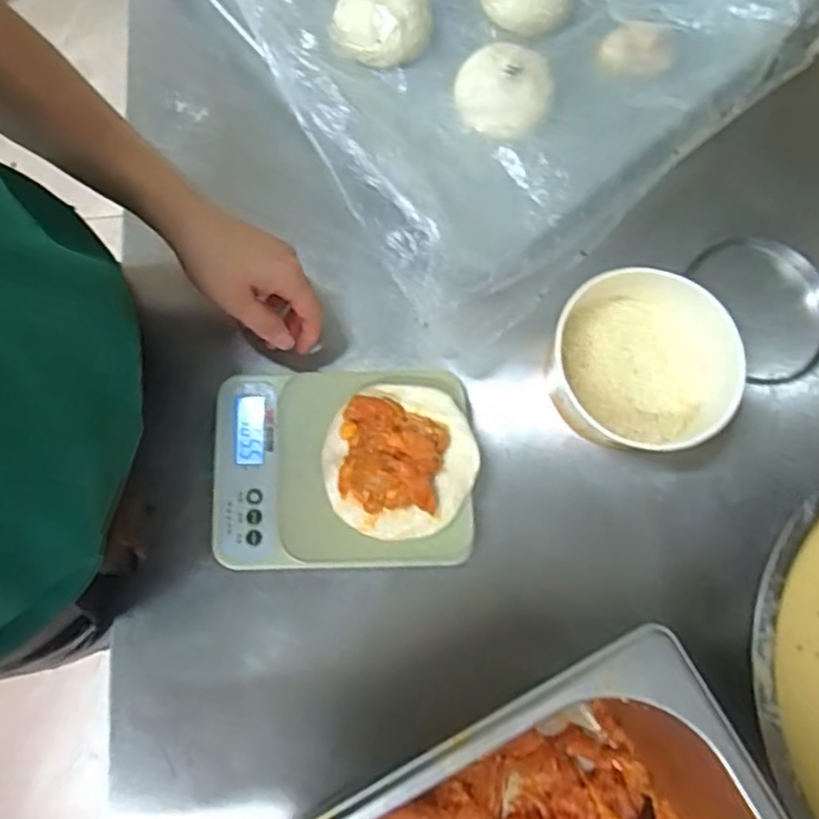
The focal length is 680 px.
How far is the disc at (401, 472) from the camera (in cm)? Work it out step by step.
Endpoints: (321, 462), (481, 462)
Real span ≈ 11.3 cm
Span in pixels = 481 − 321 = 160 px
Distance from the camera = focal length × real span / span in pixels = 680 × 11.3 / 160 = 48.0 cm
